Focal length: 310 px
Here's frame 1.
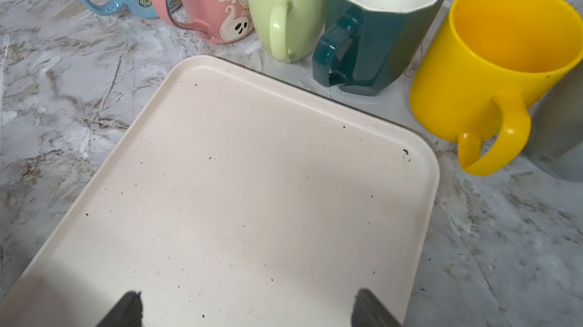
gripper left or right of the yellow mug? left
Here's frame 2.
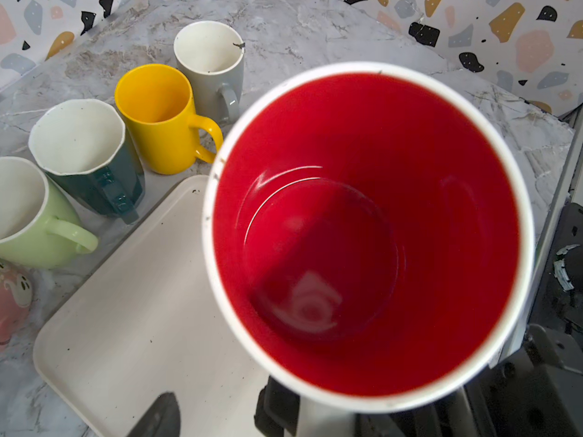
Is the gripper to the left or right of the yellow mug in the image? right
